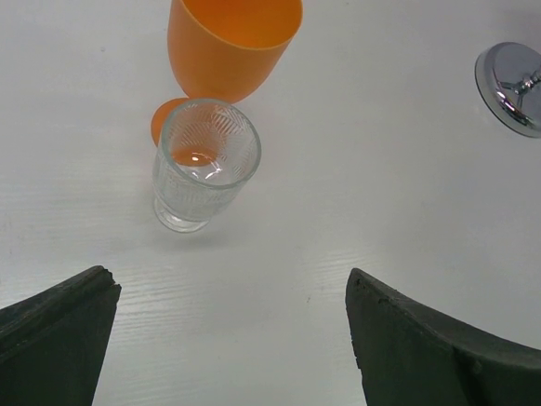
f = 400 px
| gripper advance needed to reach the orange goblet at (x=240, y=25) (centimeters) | 20 |
